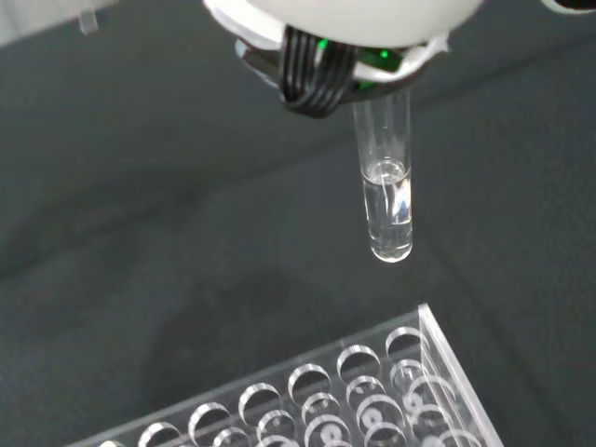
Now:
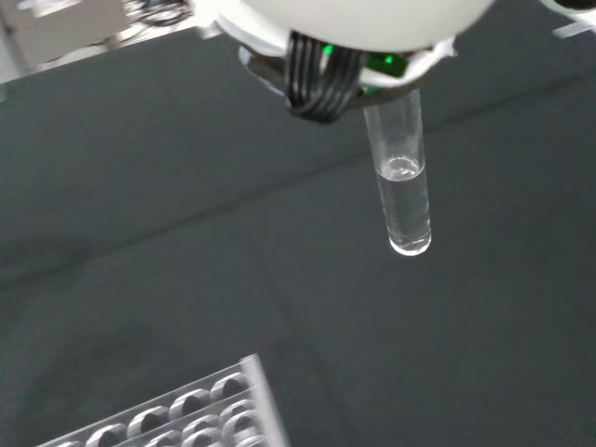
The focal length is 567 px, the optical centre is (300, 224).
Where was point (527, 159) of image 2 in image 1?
out of view
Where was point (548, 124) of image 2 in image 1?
out of view
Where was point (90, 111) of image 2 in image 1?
[199, 34]
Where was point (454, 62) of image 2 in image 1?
out of view
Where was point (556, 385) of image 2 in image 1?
out of view
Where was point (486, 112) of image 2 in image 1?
out of view
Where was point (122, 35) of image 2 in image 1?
out of view
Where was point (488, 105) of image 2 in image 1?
out of view
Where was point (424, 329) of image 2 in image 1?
out of view
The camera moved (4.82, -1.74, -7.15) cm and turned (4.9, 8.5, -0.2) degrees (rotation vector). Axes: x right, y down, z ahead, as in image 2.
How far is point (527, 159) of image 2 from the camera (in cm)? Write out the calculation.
Same point in image 1: out of view, so can't triangulate
Estimated depth ≈ 55.5 cm
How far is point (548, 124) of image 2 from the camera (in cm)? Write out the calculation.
Same point in image 1: out of view, so can't triangulate
Estimated depth ≈ 58.8 cm
